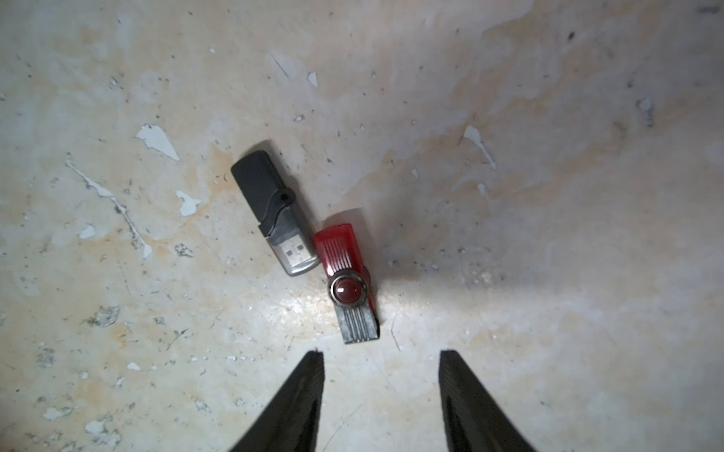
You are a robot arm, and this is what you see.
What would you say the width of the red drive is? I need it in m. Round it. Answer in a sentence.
Measured across, the red drive comes to 0.02 meters.
